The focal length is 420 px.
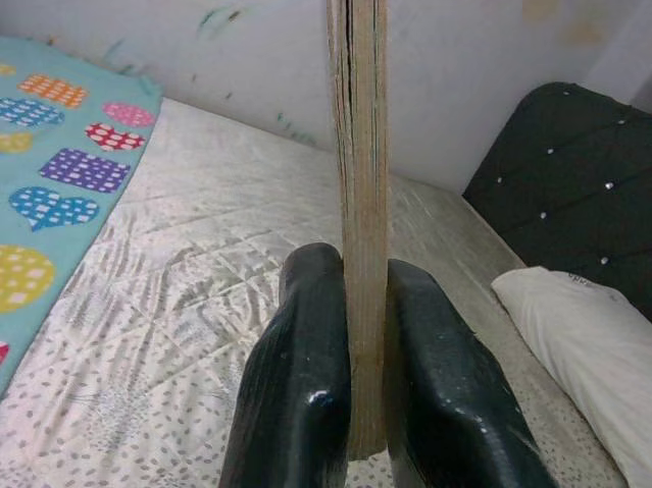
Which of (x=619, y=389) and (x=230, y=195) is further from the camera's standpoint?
(x=230, y=195)

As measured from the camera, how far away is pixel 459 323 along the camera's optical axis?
69 millimetres

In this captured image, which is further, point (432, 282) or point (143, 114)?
point (143, 114)

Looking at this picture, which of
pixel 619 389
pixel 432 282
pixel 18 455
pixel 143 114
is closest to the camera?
pixel 432 282

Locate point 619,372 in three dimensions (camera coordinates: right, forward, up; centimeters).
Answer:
(56.2, 78.5, -24.6)

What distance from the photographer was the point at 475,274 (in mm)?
1172

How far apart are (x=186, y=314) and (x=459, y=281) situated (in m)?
0.732

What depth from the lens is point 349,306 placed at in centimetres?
7.6

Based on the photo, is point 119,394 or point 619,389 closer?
point 119,394

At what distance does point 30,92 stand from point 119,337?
76.7cm

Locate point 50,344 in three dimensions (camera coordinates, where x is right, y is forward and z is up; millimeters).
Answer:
(-330, 502, -121)

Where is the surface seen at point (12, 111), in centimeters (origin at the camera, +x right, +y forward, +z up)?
(-65.9, 88.3, 28.0)

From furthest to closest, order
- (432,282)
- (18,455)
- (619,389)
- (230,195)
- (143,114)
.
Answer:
(143,114), (230,195), (619,389), (18,455), (432,282)

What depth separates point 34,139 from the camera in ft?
2.748

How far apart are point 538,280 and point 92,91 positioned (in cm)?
126.1

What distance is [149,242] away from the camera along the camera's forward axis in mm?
723

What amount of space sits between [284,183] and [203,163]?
218 millimetres

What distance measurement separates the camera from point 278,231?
0.924 meters

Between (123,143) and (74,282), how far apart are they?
49.0 cm

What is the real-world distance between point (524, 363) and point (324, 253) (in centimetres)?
96.0

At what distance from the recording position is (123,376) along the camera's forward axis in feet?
1.658

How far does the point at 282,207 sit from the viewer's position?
1.023 metres

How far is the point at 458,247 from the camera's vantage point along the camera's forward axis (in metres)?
1.289
